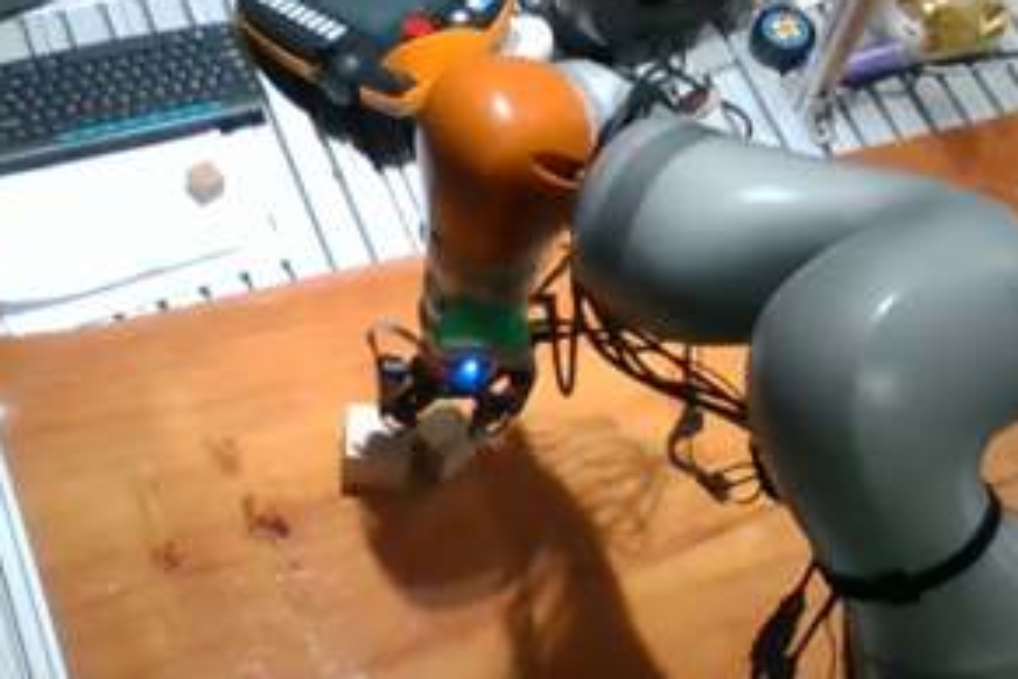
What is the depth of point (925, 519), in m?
0.842
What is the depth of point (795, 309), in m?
0.842
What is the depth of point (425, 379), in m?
1.387
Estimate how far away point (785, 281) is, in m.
0.951
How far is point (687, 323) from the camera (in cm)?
98.3
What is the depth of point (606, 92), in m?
1.149
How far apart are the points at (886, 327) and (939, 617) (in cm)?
17.6
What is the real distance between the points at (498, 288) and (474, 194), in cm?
12.0
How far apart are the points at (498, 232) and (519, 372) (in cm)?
26.2
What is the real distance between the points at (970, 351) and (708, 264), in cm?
19.0
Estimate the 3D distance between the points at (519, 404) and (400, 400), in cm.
10.7
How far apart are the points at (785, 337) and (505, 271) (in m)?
0.398
